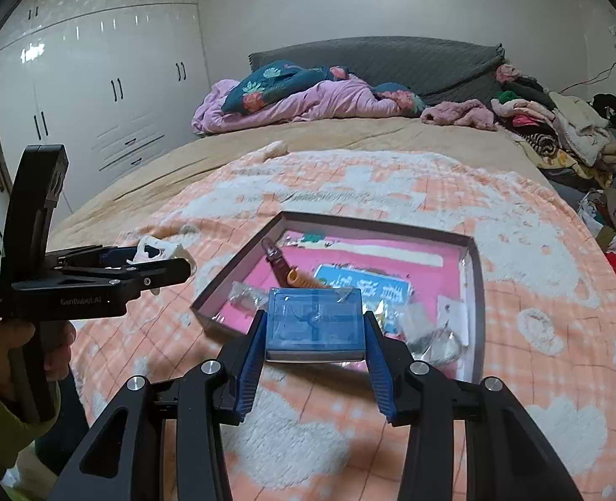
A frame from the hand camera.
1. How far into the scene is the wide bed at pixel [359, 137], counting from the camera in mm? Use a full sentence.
The z-distance from the camera to the wide bed at pixel [359, 137] is 947 mm.
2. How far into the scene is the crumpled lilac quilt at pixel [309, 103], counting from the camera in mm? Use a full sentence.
The z-distance from the camera to the crumpled lilac quilt at pixel [309, 103] is 1361 mm.
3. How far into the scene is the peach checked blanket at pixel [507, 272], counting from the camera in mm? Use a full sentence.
The z-distance from the camera to the peach checked blanket at pixel [507, 272] is 289 mm.
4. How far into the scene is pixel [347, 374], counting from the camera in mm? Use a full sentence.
The z-distance from the camera to pixel [347, 374] is 201 mm.
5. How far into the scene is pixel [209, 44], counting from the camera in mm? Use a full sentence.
The z-distance from the camera to pixel [209, 44] is 2068 mm.
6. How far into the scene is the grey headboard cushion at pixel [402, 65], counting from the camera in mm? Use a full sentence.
The z-distance from the camera to the grey headboard cushion at pixel [402, 65] is 1479 mm.
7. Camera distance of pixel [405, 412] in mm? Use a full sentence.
From where the picture was taken, pixel [405, 412] is about 59 mm away.
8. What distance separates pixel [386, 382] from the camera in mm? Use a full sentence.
Pixel [386, 382] appears at a camera distance of 74 mm.
